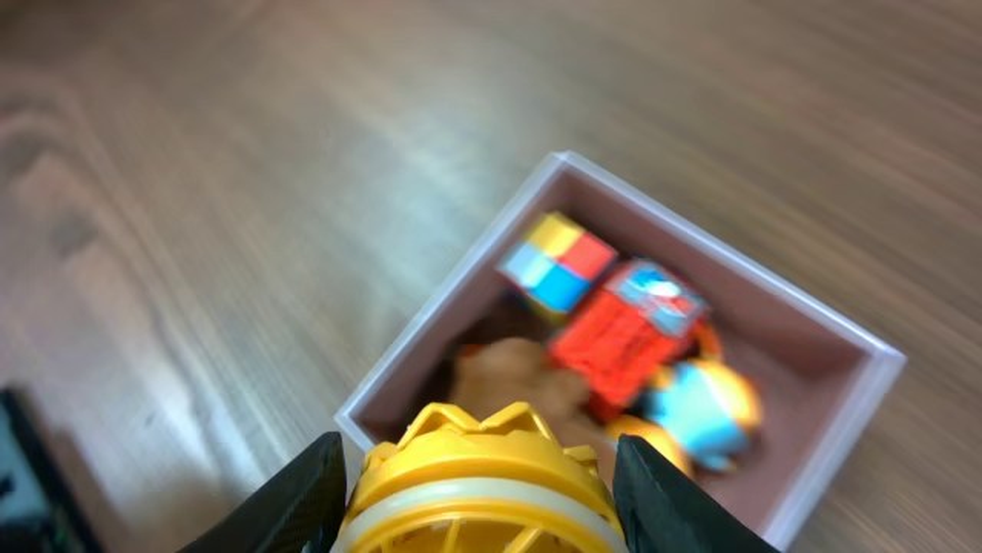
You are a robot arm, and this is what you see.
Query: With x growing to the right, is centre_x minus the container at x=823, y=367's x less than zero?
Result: yes
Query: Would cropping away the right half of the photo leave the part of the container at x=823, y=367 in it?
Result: no
